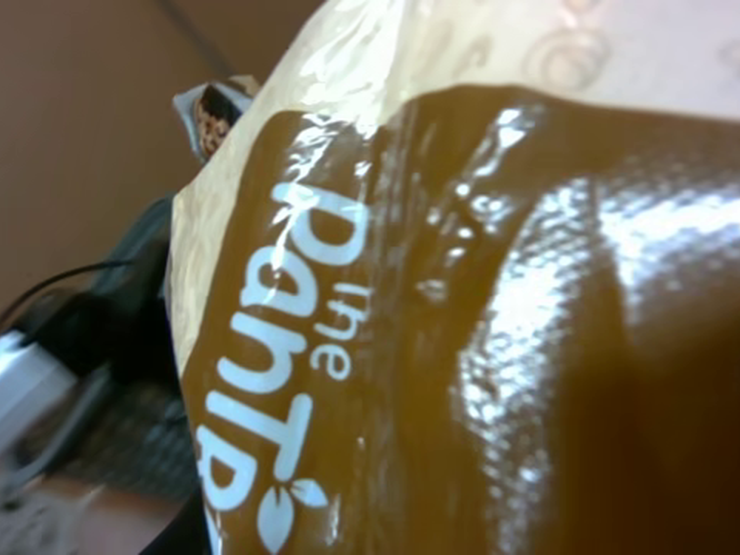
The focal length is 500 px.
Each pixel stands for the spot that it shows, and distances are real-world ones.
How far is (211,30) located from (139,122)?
208mm

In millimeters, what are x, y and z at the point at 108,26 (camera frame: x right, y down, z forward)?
(-423, -405, 770)

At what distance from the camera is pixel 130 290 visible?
417 mm

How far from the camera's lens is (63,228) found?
861 millimetres

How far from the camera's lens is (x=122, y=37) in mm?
786

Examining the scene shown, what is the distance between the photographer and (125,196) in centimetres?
89.4

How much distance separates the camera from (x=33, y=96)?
29.78 inches

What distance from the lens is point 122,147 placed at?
2.806ft

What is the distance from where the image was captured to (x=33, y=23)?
722 mm

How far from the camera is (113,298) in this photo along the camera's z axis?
0.399 meters

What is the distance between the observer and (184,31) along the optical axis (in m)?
0.829

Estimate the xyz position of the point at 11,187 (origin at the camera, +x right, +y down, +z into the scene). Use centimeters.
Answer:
(-60.3, -15.2, 79.0)

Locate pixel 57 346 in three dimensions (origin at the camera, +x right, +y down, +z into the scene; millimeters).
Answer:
(-243, 53, 370)
